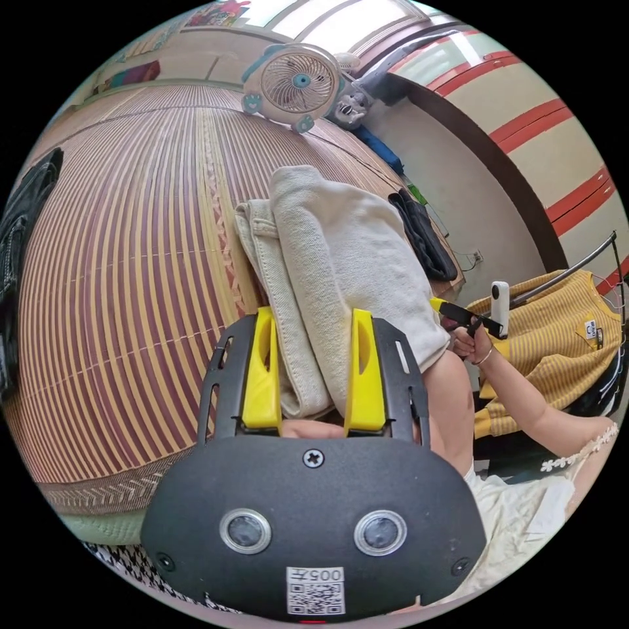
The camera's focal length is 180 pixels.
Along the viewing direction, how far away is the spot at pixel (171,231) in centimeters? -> Approx. 13.6 cm
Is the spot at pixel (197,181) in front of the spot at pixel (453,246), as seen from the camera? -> Yes
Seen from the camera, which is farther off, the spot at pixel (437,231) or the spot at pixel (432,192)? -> The spot at pixel (432,192)
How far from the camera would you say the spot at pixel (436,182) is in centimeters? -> Approx. 113.9 cm
